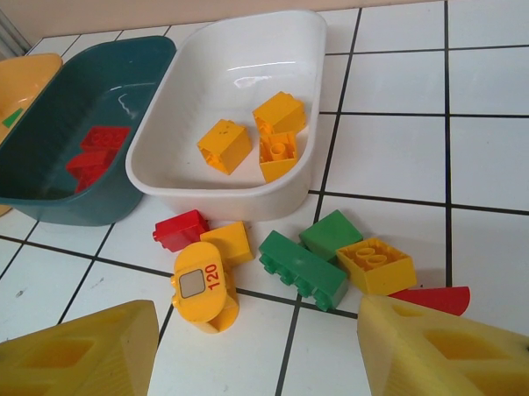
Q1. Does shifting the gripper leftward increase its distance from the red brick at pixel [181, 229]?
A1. Nope

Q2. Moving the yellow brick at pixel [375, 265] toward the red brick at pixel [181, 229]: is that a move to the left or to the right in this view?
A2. Left

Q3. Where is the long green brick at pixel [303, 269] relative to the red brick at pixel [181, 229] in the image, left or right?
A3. Right

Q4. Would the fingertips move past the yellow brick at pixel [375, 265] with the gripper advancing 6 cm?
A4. Nope

